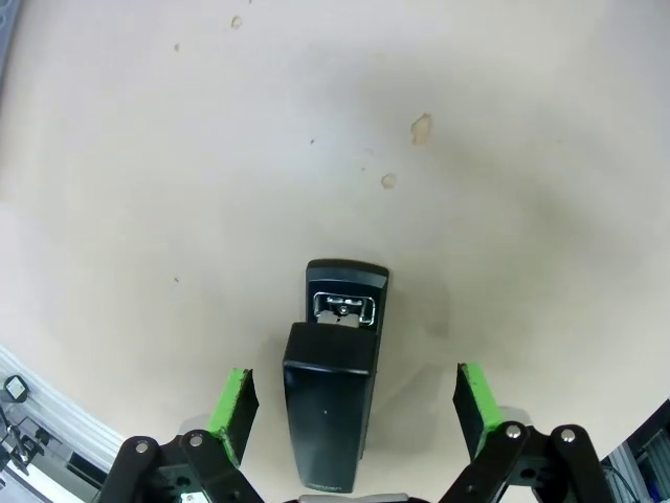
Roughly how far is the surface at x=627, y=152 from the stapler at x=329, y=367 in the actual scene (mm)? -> 136mm
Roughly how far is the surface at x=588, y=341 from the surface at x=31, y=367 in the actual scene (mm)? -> 389mm
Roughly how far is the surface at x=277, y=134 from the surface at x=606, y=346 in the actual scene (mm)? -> 177mm
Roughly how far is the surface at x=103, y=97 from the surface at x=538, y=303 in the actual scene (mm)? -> 208mm
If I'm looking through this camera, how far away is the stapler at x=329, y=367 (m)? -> 0.109m
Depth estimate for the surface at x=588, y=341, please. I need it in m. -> 0.147m
